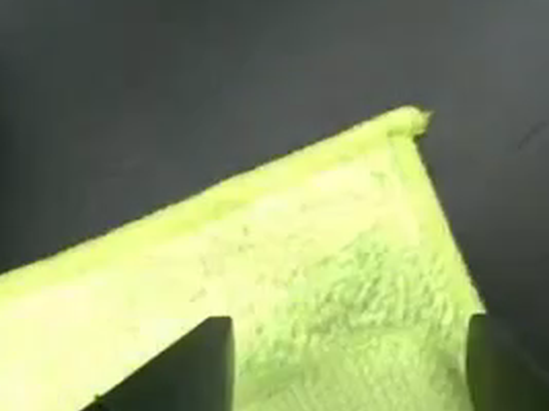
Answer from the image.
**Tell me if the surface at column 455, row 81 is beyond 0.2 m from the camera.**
nope

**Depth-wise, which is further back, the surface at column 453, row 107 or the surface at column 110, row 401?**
surface at column 453, row 107

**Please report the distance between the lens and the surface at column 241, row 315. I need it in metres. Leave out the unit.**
0.124

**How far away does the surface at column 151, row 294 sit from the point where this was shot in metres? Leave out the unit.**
0.129

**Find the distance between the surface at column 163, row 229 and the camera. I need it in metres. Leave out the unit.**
0.132

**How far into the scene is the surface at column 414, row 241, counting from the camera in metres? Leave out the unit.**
0.124

